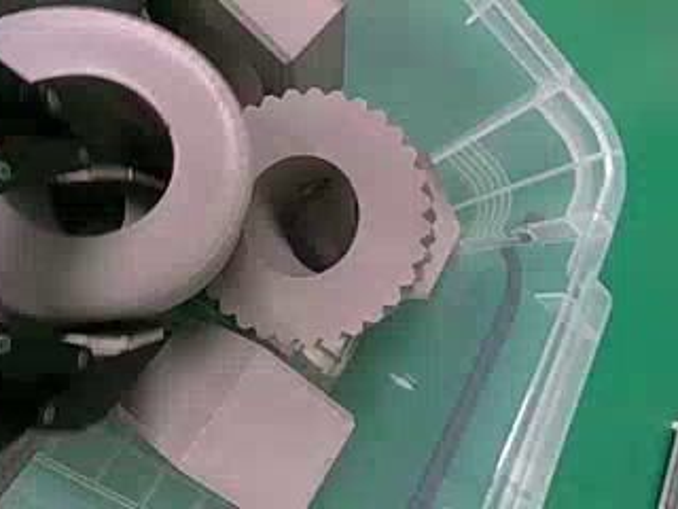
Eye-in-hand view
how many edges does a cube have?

twelve edges

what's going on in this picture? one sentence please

a clear plastic bin on a green surface holds several pinkish-gray parts, including a thick ring, a toothed gear shape and some blocky pieces.

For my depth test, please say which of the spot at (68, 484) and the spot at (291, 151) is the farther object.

The spot at (68, 484)

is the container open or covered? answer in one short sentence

the container is open.

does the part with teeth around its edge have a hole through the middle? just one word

yes

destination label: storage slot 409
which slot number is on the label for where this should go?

slot 409

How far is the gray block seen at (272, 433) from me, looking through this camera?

6.6 inches

